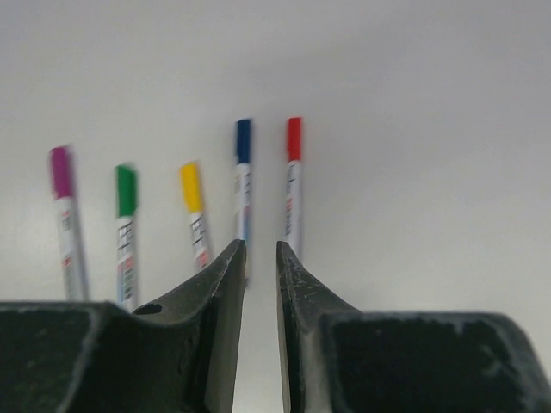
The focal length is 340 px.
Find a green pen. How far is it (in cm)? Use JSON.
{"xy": [126, 193], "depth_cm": 26.0}
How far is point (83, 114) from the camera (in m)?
0.28
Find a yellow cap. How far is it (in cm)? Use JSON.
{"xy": [188, 171], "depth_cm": 26.9}
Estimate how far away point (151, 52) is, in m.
0.30
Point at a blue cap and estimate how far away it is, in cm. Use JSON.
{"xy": [244, 125], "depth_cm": 28.2}
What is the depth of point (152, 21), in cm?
30.3
